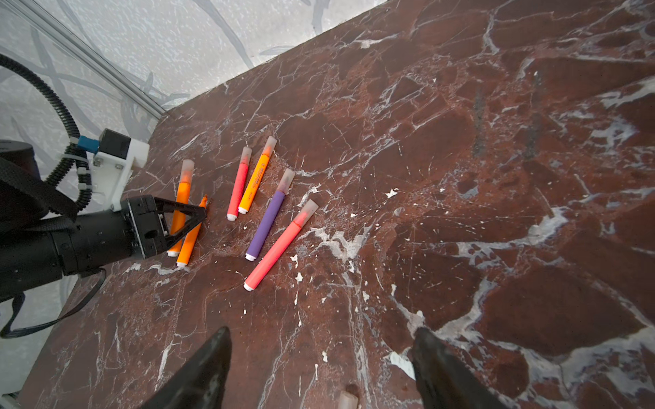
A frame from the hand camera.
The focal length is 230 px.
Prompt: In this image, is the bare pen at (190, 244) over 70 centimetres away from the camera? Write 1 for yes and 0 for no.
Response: 0

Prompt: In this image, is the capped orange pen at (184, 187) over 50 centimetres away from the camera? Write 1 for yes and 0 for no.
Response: 0

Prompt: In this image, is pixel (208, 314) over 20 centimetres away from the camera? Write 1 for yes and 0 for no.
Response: 1

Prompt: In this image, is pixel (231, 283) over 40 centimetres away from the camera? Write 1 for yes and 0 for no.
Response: 0

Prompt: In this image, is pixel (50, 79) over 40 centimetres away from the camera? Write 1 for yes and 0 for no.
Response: 1

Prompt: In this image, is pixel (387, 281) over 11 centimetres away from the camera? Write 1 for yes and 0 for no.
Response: 1

